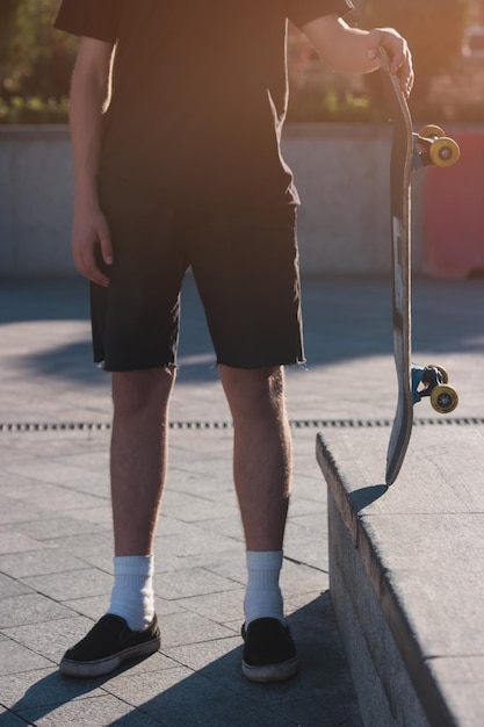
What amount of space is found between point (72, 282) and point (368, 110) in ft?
14.0

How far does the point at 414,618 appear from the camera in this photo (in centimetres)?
334

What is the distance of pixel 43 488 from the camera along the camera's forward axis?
25.2 feet

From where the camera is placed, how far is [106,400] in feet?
35.2

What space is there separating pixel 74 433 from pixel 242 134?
4.67 metres

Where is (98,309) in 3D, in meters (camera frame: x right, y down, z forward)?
(-0.33, -0.12, 4.97)

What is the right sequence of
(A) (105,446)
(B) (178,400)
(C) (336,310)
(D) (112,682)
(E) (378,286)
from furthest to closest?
(E) (378,286) → (C) (336,310) → (B) (178,400) → (A) (105,446) → (D) (112,682)

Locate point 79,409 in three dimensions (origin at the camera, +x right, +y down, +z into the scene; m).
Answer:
(-0.77, 0.22, 10.35)

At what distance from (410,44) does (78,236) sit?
21786mm

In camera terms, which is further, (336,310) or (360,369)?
(336,310)

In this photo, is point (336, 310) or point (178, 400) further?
point (336, 310)

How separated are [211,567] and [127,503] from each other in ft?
3.62

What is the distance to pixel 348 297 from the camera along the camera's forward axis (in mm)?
18598

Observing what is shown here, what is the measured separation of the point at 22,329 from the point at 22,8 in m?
10.1

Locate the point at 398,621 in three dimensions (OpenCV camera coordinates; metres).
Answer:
(0.24, 0.40, 3.41)

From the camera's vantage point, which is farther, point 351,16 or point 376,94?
point 376,94

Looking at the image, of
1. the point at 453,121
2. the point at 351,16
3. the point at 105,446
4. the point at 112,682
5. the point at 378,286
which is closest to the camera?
the point at 112,682

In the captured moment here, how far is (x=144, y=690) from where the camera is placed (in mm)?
4574

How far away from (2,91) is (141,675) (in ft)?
94.8

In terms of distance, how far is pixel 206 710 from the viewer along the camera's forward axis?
4.40m

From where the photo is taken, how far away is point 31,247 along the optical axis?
22.5 m

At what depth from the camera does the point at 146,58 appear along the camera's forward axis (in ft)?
15.8

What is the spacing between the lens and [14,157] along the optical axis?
2252 cm
